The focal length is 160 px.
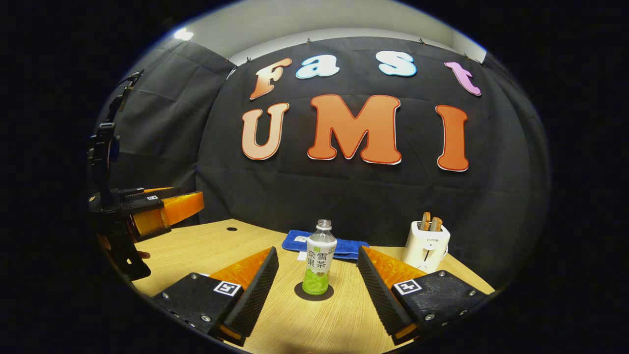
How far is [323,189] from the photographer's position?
0.562 meters

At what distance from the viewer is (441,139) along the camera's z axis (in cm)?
40.5

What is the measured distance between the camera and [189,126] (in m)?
0.671

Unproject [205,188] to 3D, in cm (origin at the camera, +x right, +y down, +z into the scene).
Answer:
(-63.2, 4.5, 73.9)

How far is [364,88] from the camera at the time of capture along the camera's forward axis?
0.511 metres

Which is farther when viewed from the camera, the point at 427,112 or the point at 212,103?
the point at 212,103

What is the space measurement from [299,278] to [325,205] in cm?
30.5

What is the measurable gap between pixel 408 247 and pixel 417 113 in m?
0.509

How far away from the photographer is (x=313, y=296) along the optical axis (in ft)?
0.858

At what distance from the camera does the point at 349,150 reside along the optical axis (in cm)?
52.0

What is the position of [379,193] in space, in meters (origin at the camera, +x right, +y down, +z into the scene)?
(0.217, 0.047, 0.497)

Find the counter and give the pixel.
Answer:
[314,324]

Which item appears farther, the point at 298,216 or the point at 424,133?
the point at 298,216

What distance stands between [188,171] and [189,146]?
16.8cm

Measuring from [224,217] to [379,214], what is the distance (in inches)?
30.06

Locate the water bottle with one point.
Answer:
[320, 257]

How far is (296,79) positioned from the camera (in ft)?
2.063

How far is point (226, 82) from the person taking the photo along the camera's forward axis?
0.849 m

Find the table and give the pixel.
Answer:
(339, 319)
